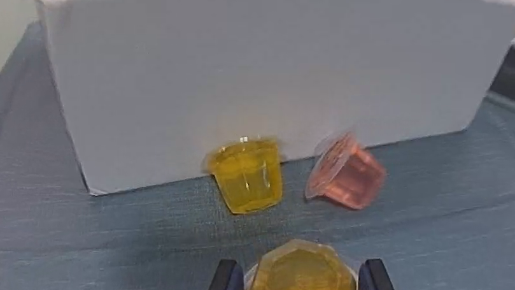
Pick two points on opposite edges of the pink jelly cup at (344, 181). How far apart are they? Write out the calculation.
Real size ≈ 3.4 cm
Endpoints: (332, 202), (364, 148)
Apparent size = √((364 − 332)² + (202 − 148)²) = 63 px
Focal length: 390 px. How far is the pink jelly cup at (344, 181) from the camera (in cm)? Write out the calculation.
Depth = focal length × real size / apparent size = 390 × 3.4 / 63 = 21.0 cm
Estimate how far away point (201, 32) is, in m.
0.158
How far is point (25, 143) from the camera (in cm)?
21.6
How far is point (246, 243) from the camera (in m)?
0.201
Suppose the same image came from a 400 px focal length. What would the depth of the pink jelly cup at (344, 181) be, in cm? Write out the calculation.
Depth = focal length × real size / apparent size = 400 × 3.4 / 63 = 21.6 cm
